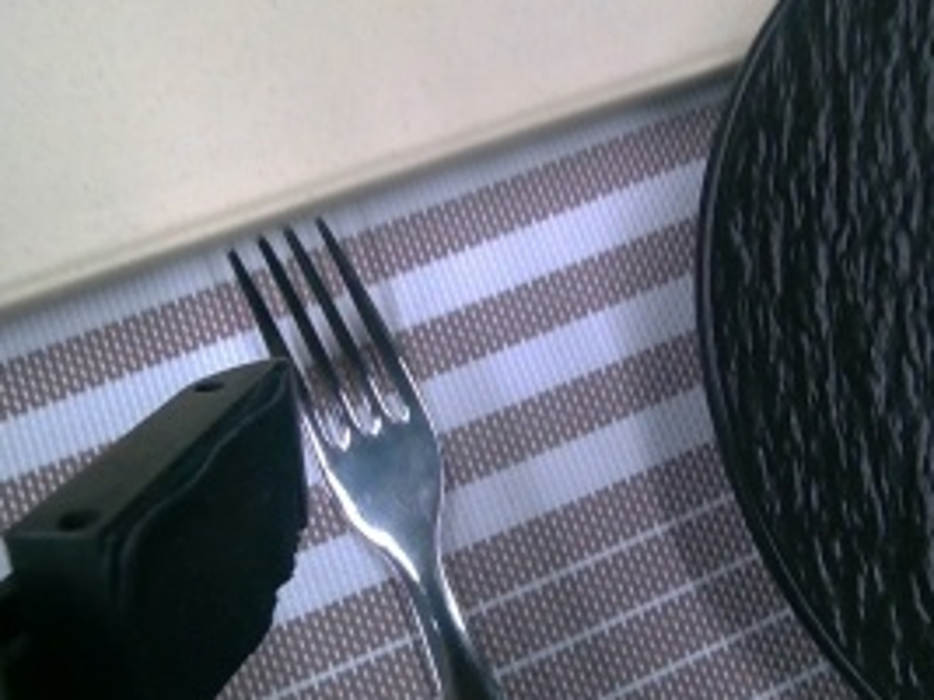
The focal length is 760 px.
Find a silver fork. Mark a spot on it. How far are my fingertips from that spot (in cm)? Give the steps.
Where the fingertips would meet: at (625, 387), depth ≈ 11.2 cm
Silver fork: at (372, 439), depth ≈ 15.1 cm
Forward = object depth - fingertip depth = 15.1 - 11.2 = 3.9 cm
Right of the fingertips ≈ -4.7 cm
Down from the fingertips ≈ 1.3 cm
Distance = √(forward² + right² + down²) = √(3.9² + (-4.7)² + 1.3²) = 6.2 cm
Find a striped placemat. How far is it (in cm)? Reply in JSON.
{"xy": [522, 250], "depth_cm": 16.2}
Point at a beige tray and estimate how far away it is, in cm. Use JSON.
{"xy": [110, 89], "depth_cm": 15.7}
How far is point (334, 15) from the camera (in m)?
0.164
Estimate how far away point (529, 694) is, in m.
0.148
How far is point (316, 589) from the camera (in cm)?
14.6
